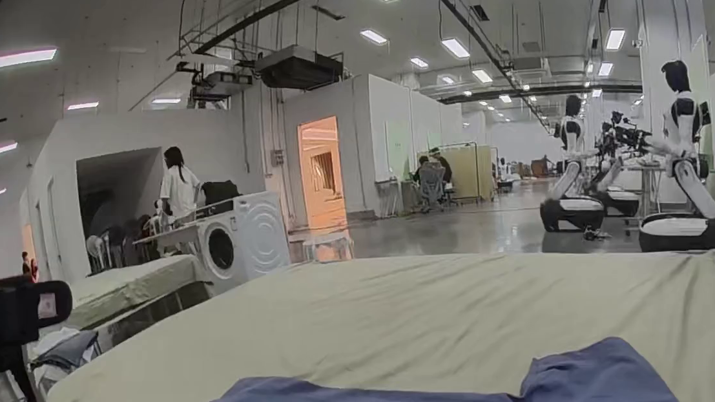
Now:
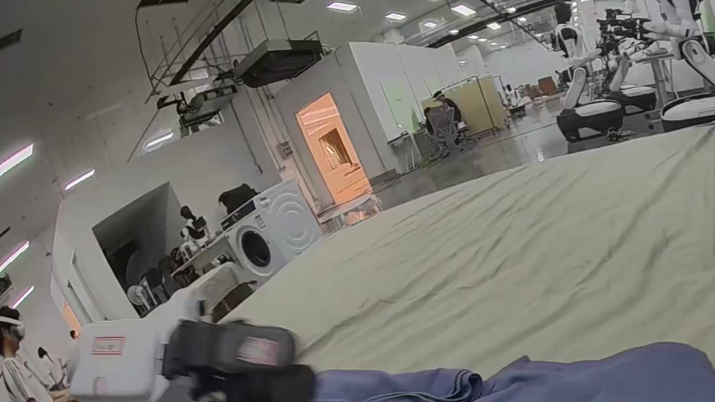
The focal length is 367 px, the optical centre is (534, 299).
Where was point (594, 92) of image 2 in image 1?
[582, 187]
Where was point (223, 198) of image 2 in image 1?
[206, 187]
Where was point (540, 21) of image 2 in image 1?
[550, 105]
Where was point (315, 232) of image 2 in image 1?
[283, 252]
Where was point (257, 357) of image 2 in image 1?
moved
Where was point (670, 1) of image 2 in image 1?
[675, 120]
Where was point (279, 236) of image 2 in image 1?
[248, 245]
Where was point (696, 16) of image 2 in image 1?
[695, 139]
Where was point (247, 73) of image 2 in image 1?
[267, 70]
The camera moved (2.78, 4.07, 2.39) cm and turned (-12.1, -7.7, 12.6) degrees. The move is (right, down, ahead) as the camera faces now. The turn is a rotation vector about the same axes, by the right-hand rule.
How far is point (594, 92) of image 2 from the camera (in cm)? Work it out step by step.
In image 1: (582, 187)
Lens distortion: too large to triangulate
Depth by eye ≈ 445.7 cm
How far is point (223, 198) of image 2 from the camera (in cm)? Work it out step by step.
In image 1: (206, 187)
Lens distortion: too large to triangulate
Depth by eye ≈ 230.2 cm
